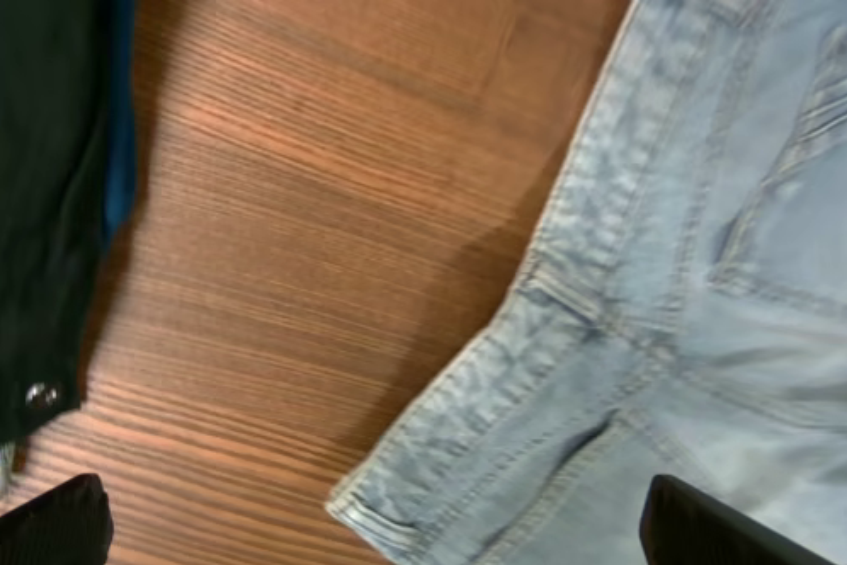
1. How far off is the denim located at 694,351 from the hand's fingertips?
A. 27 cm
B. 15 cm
A
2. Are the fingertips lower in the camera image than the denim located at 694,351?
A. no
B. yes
B
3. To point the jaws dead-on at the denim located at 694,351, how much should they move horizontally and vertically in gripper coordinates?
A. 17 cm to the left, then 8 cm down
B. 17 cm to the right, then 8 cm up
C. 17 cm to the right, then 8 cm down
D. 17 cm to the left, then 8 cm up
C
